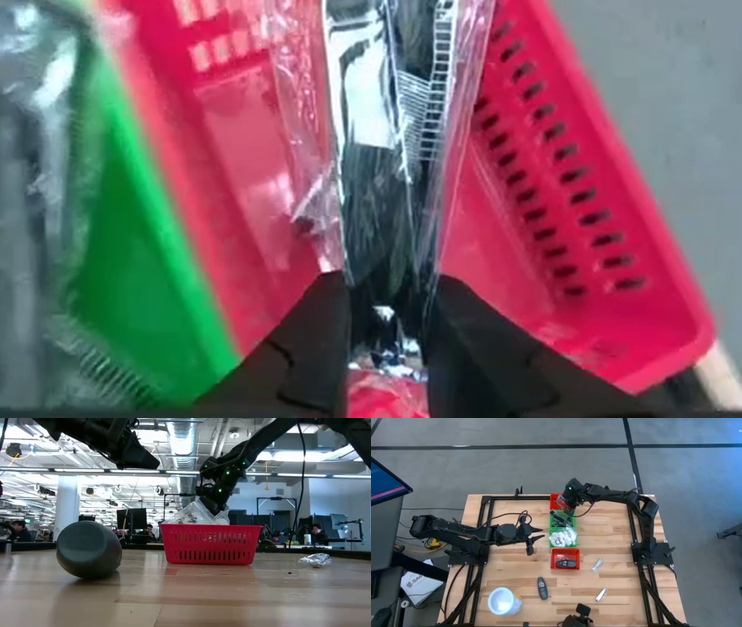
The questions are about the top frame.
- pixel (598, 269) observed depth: 18.0 cm
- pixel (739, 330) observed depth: 110.9 cm
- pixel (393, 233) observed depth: 9.1 cm
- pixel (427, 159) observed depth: 8.8 cm
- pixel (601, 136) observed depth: 16.0 cm
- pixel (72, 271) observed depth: 14.6 cm
